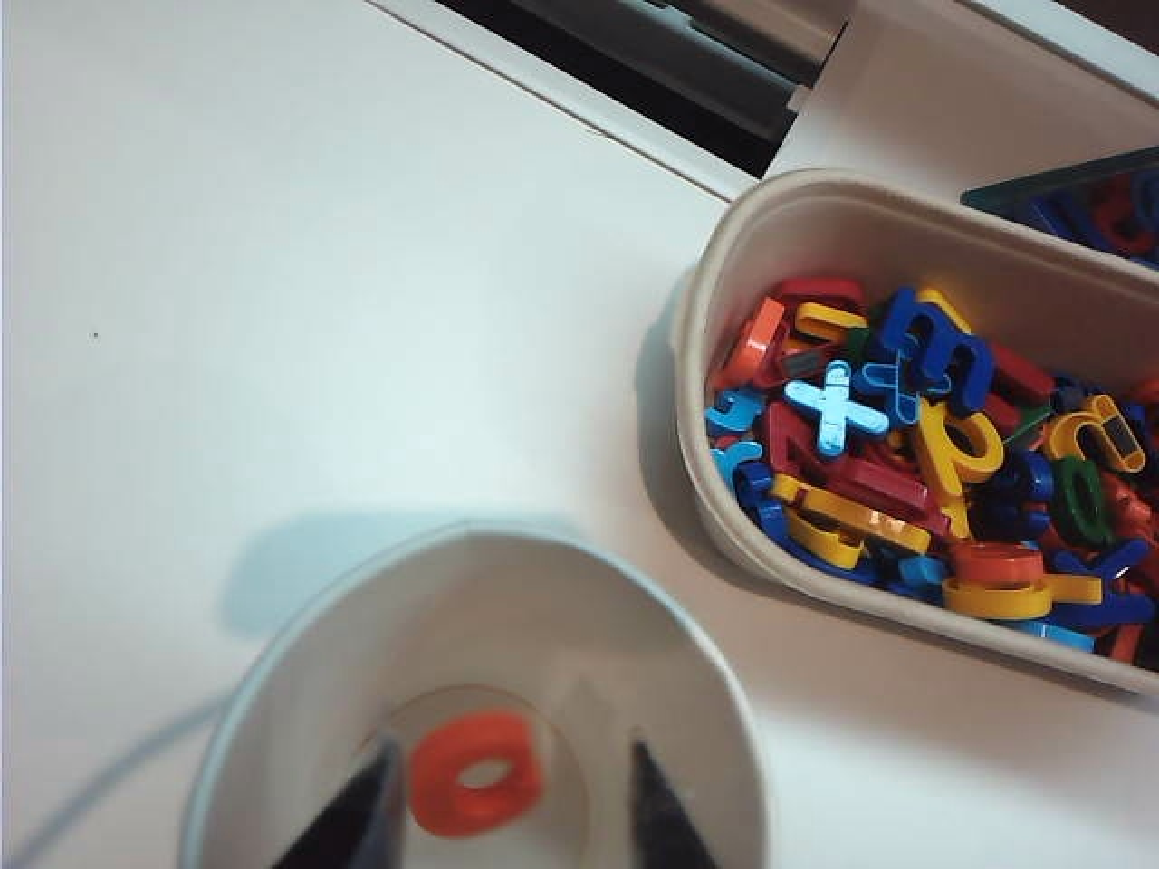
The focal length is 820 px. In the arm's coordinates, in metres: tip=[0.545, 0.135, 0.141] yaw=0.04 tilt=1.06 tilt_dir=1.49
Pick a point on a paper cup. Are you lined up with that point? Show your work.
Paper cup: at (328, 625)
Where the gripper would land if it went straight down: (459, 808)
Gap right in the picture ~ -0.024 m
Gap up in the picture ~ 0.017 m
Picture right, in the arm's axes = (cos(yaw), sin(yaw)) = (cos(0.04), sin(0.04)) = (0.999, 0.040)
Picture up, in the arm's axes = (-sin(yaw), cos(yaw)) = (-0.040, 0.999)
Move = gap right * picture right + gap up * picture up = -0.024 * (0.999, 0.040) + 0.017 * (-0.040, 0.999) = (-0.025, 0.016) m
Target = tip + move = (0.545, 0.135) + (-0.025, 0.016) = (0.520, 0.151) m
Distance to move = sqrt((-0.025)**2 + 0.016**2) = 0.030 m
Lined up (within 0.02 m)? 0.030 >= 0.02, so no
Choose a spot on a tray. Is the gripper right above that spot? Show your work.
Tray: at (698, 404)
Where the gripper would land if it went straight down: (459, 808)
Gap right in the picture ~ 0.040 m
Gap up in the picture ~ 0.077 m
Picture right, in the arm's axes = (cos(yaw), sin(yaw)) = (cos(0.04), sin(0.04)) = (0.999, 0.040)
Picture up, in the arm's axes = (-sin(yaw), cos(yaw)) = (-0.040, 0.999)
Move = gap right * picture right + gap up * picture up = 0.040 * (0.999, 0.040) + 0.077 * (-0.040, 0.999) = (0.037, 0.079) m
Target = tip + move = (0.545, 0.135) + (0.037, 0.079) = (0.582, 0.214) m
Distance to move = sqrt(0.037**2 + 0.079**2) = 0.087 m
Lined up (within 0.02 m)? 0.087 >= 0.02, so no
